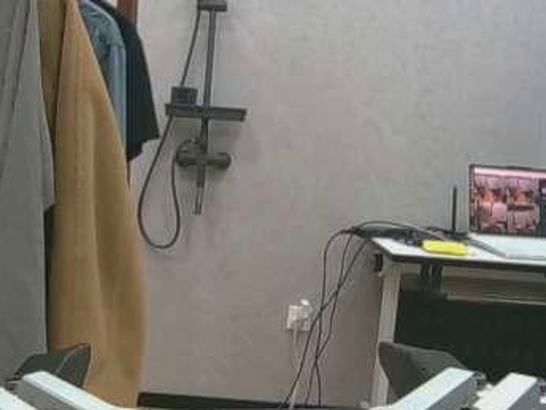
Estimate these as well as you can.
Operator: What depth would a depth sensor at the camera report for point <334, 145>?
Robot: 7.6 ft
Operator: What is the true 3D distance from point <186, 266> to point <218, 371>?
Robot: 1.4 ft
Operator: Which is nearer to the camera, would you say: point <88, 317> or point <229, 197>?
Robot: point <88, 317>
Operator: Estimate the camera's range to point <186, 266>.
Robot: 7.6 ft
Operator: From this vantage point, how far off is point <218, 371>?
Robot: 7.7 ft
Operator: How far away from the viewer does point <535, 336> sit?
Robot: 7.0 ft
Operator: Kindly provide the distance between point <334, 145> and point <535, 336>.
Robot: 3.0 ft
